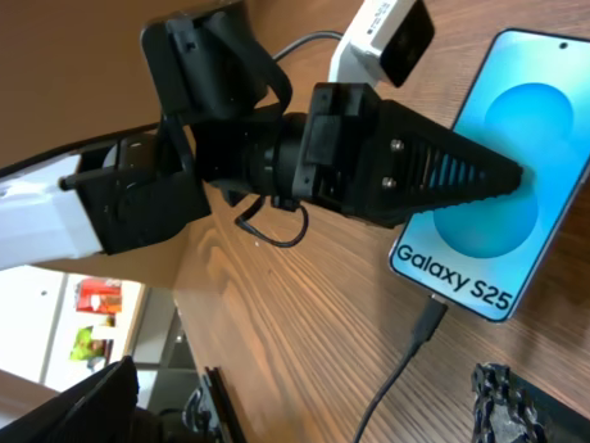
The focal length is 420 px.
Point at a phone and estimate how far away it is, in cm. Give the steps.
Position in the image: (556, 78)
Edge pixels: (445, 297), (574, 39)
Span in pixels = √((574 - 445)² + (297 - 39)²) = 288 px
Physical span ≈ 14.1 cm
Distance = focal length × physical span / span in pixels = 420 × 14.1 / 288 = 20.6 cm
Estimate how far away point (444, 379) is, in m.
0.267
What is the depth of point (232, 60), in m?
0.236
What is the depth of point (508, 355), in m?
0.233
